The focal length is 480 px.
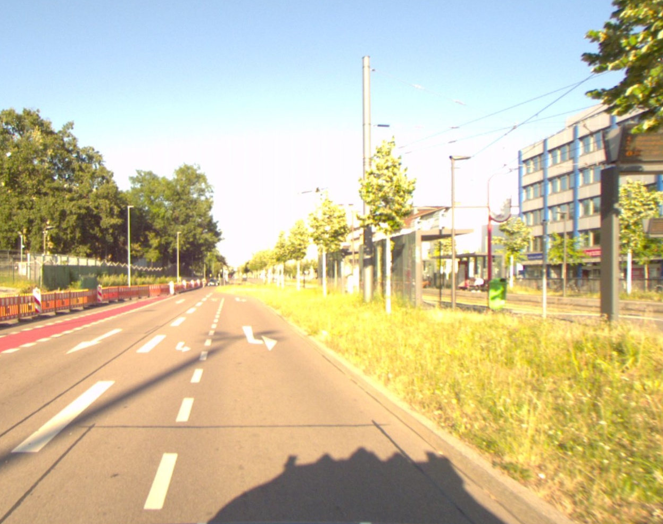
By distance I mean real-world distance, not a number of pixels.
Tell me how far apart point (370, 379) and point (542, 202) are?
214 ft

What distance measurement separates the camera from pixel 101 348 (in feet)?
35.2

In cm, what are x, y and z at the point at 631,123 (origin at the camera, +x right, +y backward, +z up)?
(326, -680, 157)

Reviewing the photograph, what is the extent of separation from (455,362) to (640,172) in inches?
174

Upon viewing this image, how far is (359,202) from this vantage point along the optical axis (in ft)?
53.4

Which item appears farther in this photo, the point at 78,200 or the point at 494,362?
the point at 78,200

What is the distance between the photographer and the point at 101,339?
40.7ft

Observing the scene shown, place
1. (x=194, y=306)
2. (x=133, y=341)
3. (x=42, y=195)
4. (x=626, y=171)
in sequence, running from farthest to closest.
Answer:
(x=42, y=195)
(x=194, y=306)
(x=133, y=341)
(x=626, y=171)

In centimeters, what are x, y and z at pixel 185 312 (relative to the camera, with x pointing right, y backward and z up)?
(-699, -2198, -239)

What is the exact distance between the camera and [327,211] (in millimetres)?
25502

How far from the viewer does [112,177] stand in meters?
56.3

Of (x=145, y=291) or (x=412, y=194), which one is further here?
(x=145, y=291)

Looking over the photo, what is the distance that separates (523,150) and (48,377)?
71.5m

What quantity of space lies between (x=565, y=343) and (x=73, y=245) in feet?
183

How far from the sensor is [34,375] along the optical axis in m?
7.60

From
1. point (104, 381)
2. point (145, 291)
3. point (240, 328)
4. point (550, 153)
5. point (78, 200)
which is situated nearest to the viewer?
point (104, 381)

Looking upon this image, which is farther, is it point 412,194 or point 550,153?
point 550,153

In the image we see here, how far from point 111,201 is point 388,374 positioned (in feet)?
192

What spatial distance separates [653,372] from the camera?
650cm

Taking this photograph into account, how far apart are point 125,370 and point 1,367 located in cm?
268

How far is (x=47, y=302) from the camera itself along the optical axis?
1991 cm

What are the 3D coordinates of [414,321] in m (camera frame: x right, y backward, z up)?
(1.96, -13.90, -1.62)

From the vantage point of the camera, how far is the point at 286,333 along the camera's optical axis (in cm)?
1392
